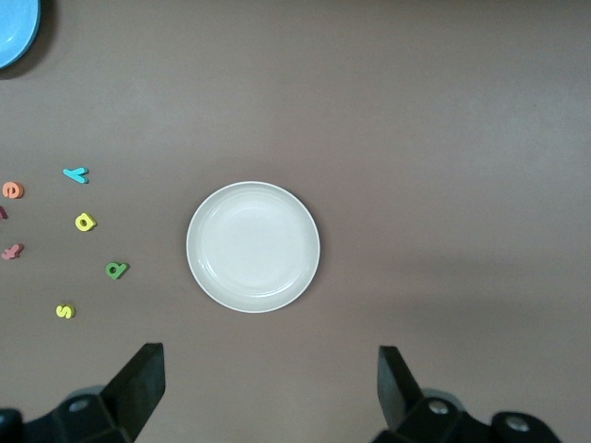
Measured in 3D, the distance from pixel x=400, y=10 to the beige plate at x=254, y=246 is 40.0cm.
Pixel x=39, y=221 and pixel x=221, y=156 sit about 31.0cm from each other.
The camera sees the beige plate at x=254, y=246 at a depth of 56.1cm.
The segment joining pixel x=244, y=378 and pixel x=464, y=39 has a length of 61.6cm.
